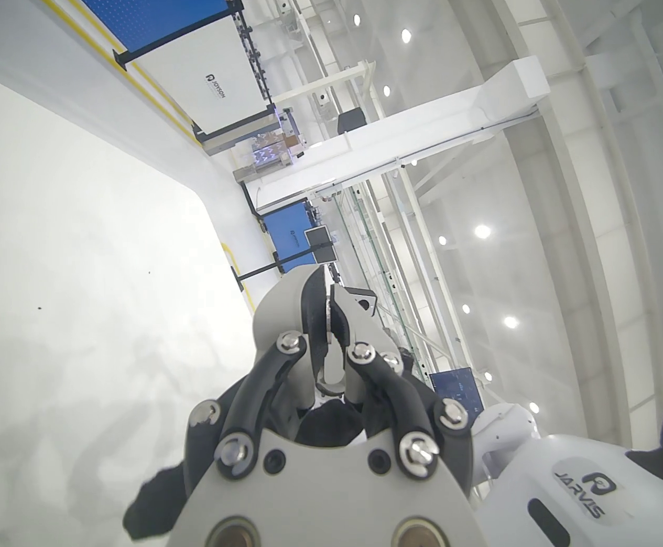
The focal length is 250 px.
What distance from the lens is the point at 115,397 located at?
0.238 m

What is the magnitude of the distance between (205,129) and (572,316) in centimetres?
629.5

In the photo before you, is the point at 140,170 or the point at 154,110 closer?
the point at 140,170

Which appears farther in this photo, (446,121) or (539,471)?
(446,121)

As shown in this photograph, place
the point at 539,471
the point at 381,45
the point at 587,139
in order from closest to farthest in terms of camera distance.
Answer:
the point at 539,471
the point at 587,139
the point at 381,45

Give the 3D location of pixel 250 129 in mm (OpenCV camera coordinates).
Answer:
(-1101, -1965, 3424)

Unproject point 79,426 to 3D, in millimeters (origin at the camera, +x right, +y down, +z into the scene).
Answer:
(-221, 133, 192)

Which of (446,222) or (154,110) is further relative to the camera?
(446,222)

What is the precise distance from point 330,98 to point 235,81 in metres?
3.137

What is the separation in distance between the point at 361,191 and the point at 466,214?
2.424 metres

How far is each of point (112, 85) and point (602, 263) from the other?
5.854m

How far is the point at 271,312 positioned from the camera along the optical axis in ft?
0.344

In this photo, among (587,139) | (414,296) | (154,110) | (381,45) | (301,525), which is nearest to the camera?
(301,525)

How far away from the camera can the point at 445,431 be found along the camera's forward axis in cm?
6.5

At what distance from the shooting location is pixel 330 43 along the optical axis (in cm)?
524.2

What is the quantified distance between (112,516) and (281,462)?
269 millimetres

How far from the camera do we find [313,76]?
5.120 m

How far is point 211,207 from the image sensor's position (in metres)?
2.944

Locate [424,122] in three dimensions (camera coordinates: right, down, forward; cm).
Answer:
(157.0, -255.1, 425.1)

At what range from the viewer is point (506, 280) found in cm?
470.6

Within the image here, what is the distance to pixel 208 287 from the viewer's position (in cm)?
54.5

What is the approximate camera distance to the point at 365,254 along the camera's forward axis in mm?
6427

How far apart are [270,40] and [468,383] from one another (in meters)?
7.548
